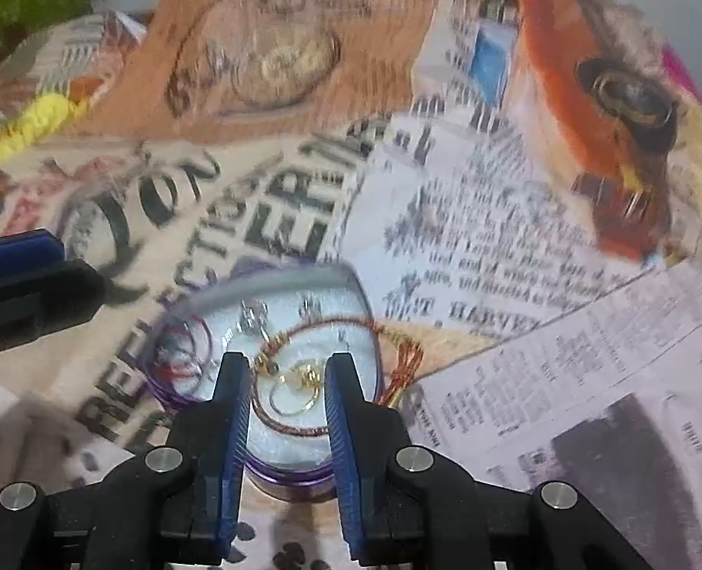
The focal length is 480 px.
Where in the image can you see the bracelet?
(295, 421)

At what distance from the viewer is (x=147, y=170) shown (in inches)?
16.01

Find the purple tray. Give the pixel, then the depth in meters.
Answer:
(295, 475), 0.156 meters

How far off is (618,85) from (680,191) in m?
0.153

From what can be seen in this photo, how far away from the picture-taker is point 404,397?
205mm

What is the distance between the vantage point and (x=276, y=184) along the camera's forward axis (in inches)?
10.63

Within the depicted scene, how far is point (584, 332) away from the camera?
0.221 m

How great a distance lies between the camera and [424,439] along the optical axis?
0.190m

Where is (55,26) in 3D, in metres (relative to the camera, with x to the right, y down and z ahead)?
(-0.702, -0.632, 0.868)

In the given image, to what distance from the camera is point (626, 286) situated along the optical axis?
0.776 feet

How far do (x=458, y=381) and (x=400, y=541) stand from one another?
0.478 feet

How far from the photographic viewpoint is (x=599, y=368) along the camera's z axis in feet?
0.681

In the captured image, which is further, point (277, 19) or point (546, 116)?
point (277, 19)

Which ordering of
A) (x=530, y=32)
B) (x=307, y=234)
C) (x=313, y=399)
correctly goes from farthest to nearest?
(x=530, y=32) → (x=307, y=234) → (x=313, y=399)

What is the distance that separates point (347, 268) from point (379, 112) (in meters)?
0.259

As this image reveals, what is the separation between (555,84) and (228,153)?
395 millimetres

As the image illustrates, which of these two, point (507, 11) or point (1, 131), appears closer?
point (1, 131)

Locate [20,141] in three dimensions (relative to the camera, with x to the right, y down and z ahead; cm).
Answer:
(-40.4, -17.6, 46.5)

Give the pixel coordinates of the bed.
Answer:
(565,398)

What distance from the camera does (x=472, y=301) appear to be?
23.6cm
